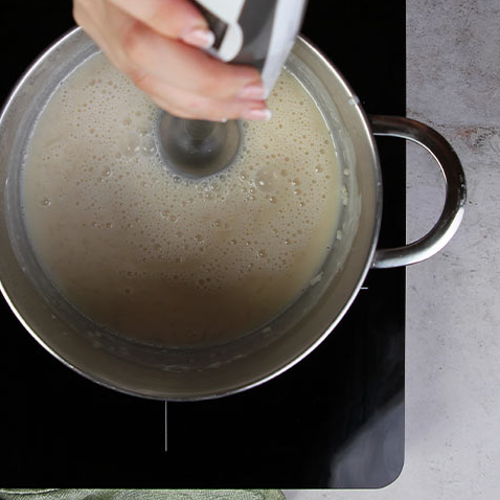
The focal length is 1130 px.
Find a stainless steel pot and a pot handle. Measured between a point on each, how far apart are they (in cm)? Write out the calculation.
Stainless steel pot: at (138, 356), depth ≈ 62.2 cm
Pot handle: at (449, 200), depth ≈ 57.8 cm
Gap across the image ≈ 18.1 cm
Depth gap = 62.2 - 57.8 = 4.4 cm
Straight-line distance = √(gap across the image² + depth gap²) = √(18.1² + 4.4²) = 18.6 cm
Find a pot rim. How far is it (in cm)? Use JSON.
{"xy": [13, 265], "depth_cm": 60.6}
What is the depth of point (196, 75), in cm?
44.2
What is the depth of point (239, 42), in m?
0.440
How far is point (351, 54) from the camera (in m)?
0.687
